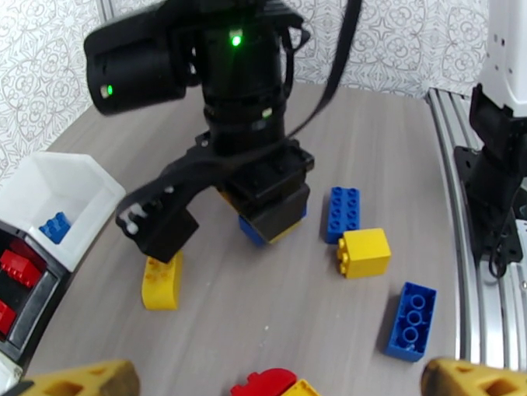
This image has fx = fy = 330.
When a scanner sweeps this picture from top to bottom, does it reach the blue brick at (414, 316) later than the yellow brick at (364, 254)?
Yes.
To crop the blue brick at (414, 316) out of the photo while keeping the yellow brick at (364, 254), which edge should you trim from: bottom or top?
Bottom.
Relative to the blue brick at (414, 316), which way, left or right in the camera view, is the gripper's sideways misalignment?
Left.
Suppose a toy car drives from the blue brick at (414, 316) straight to the photo's right side. Does it have to cross the middle of the photo?
No.
